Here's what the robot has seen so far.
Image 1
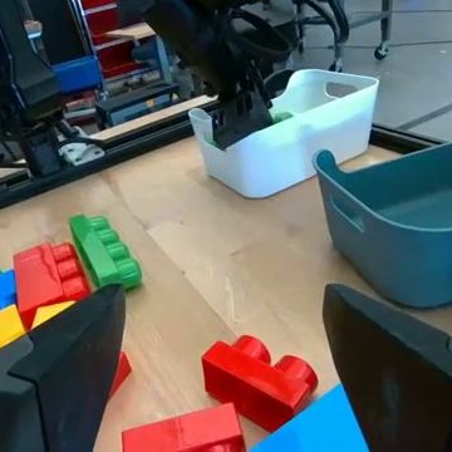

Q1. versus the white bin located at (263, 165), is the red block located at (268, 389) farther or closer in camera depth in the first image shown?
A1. closer

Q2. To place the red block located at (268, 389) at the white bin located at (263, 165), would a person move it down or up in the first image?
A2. up

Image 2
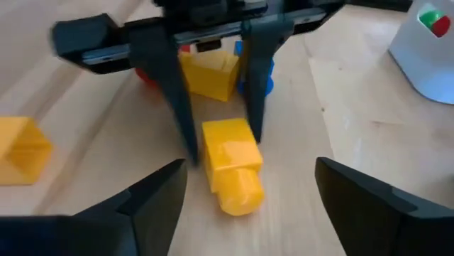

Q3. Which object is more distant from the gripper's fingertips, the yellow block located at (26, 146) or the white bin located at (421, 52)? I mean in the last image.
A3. white bin

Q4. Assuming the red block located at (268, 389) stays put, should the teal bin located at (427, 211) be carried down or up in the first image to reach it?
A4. down

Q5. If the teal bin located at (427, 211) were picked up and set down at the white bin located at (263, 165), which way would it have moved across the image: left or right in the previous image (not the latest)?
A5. left

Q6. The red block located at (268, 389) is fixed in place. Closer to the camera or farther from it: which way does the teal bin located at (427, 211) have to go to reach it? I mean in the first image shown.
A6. closer

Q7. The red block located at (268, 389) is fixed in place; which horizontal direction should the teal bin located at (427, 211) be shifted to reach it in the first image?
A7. left

